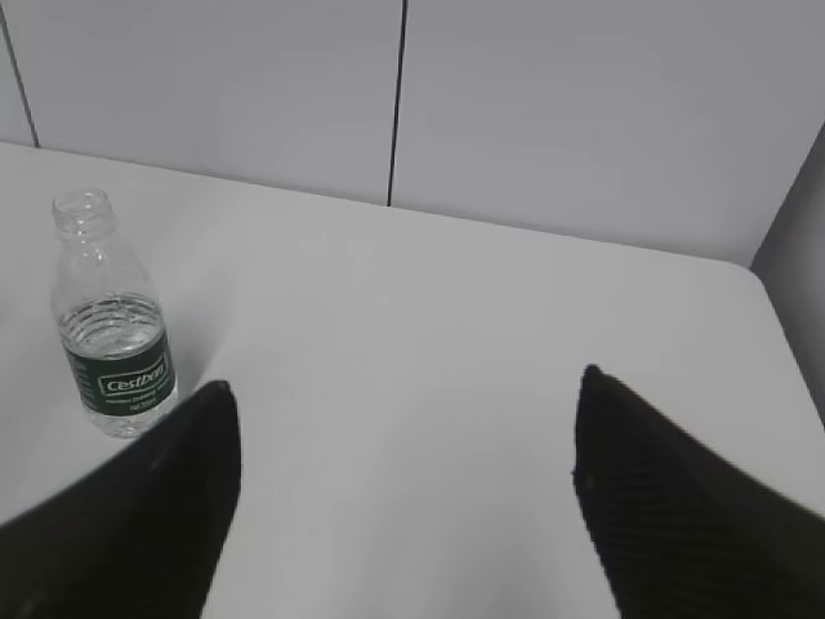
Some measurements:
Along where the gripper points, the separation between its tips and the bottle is 24 cm.
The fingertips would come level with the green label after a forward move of 24 cm.
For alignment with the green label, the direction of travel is left.
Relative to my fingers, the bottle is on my left.
